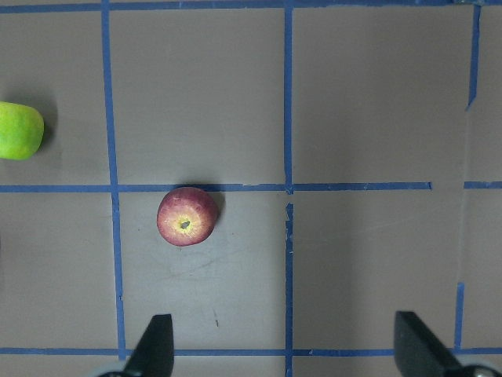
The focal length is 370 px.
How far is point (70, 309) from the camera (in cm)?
52.6
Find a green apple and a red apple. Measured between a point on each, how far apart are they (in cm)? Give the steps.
Green apple: pixel (16, 131), depth ≈ 44.0 cm
Red apple: pixel (186, 217), depth ≈ 44.5 cm
Difference across the image ≈ 22.8 cm
Depth difference = 44.5 - 44.0 = 0.5 cm
Distance = sqrt(difference across the image^2 + depth difference^2) = sqrt(22.8^2 + 0.5^2) = 22.8 cm
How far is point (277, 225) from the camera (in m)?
0.503
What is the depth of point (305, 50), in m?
0.466
